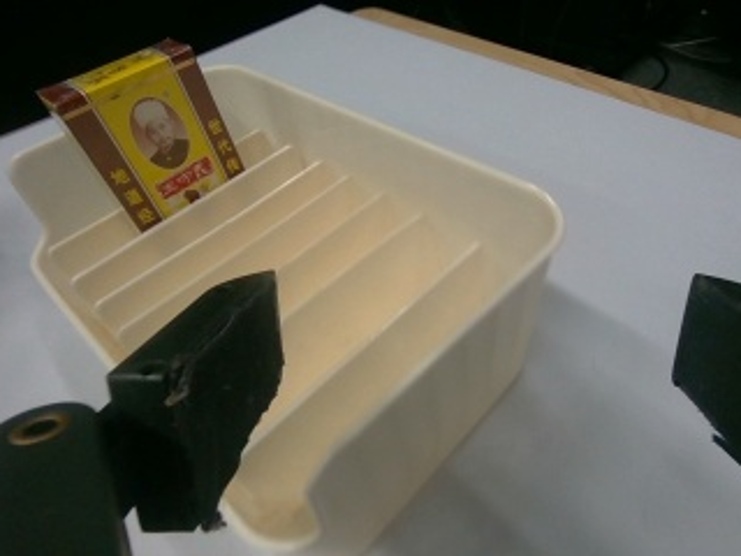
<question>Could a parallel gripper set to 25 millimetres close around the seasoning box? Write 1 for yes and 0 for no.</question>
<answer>0</answer>
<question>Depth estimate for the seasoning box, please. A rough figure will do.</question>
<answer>Depth: 209 millimetres.</answer>
